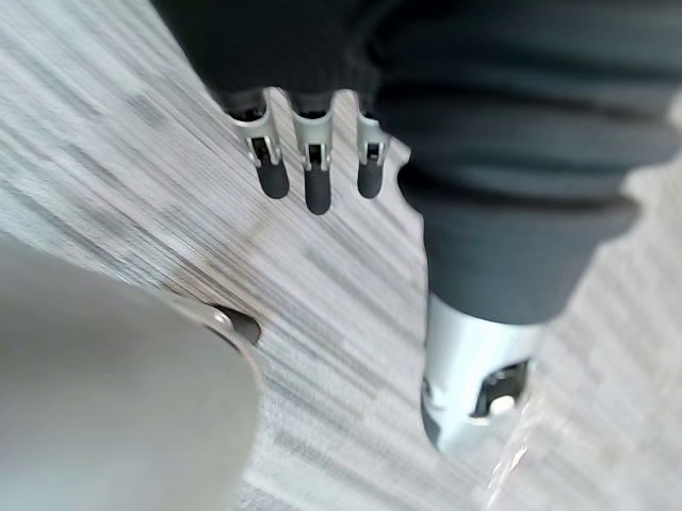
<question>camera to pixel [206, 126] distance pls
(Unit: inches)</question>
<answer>Estimated at 20.6 in.</answer>
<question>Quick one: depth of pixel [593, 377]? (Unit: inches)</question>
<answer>It's 35.7 in away.</answer>
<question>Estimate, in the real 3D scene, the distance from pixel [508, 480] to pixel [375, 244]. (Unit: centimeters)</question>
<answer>62.6 cm or so.</answer>
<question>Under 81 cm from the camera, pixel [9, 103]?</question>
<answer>Yep.</answer>
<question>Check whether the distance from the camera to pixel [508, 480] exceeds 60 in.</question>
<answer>Nope.</answer>
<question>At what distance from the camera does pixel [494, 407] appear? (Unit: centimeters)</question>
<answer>The depth is 7.8 cm.</answer>
